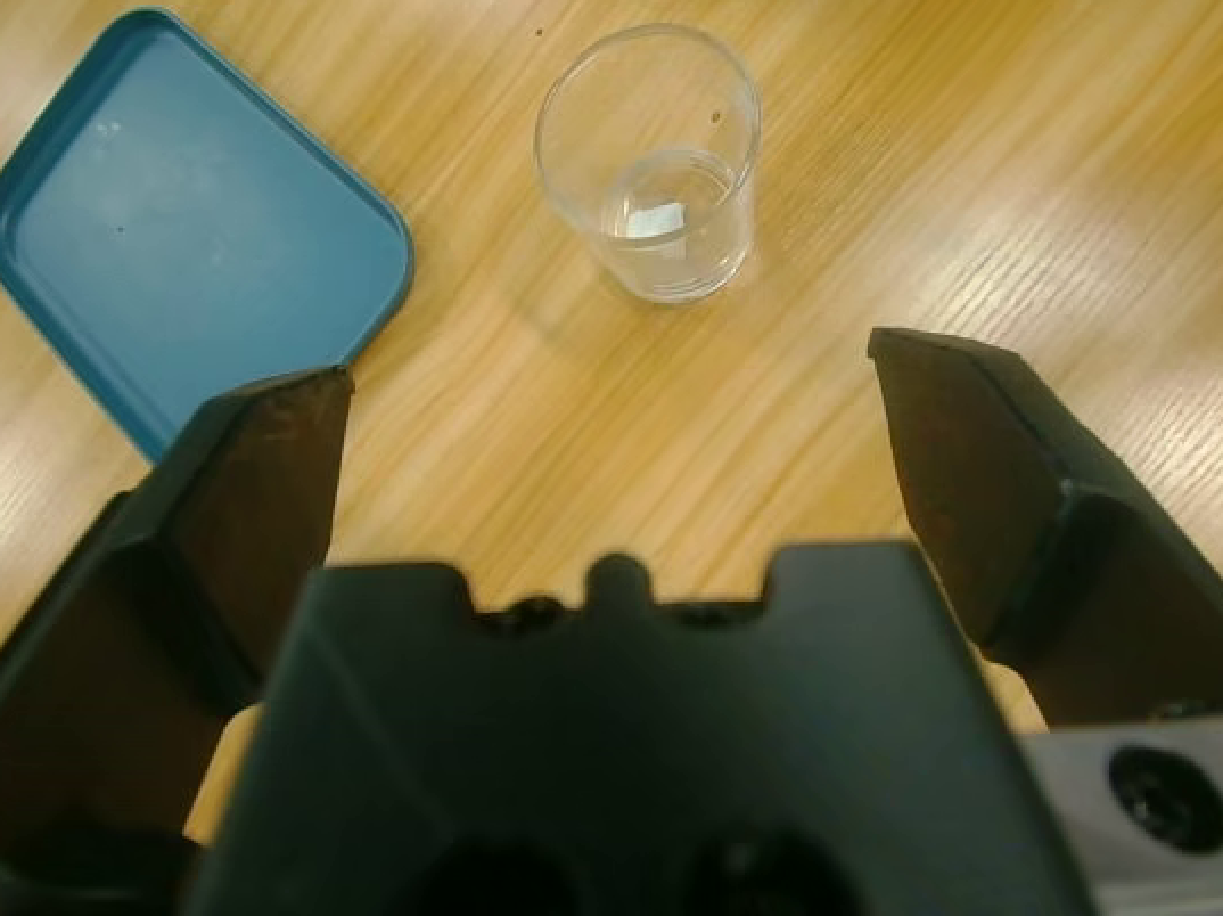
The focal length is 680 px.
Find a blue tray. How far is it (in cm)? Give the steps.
Position in the image: (192, 249)
Endpoints: (74, 368), (293, 121)
Apparent span = √((293 - 74)² + (368 - 121)²) = 330 px
Actual span ≈ 17.3 cm
Distance from the camera = focal length · actual span / apparent span = 680 · 17.3 / 330 = 35.6 cm
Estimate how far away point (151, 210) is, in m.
0.35
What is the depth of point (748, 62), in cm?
29.4
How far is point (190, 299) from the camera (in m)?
0.34
